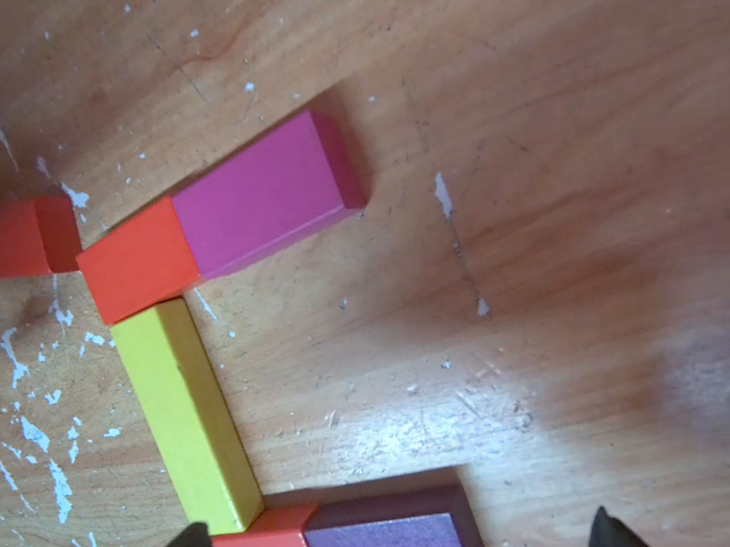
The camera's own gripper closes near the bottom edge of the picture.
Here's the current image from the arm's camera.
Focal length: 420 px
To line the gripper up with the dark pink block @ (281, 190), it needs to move 3.8 cm to the left.
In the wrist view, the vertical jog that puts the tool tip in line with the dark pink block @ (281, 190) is 6.1 cm up.
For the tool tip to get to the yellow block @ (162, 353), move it 9.4 cm to the left, 0.2 cm up and 7.2 cm forward.
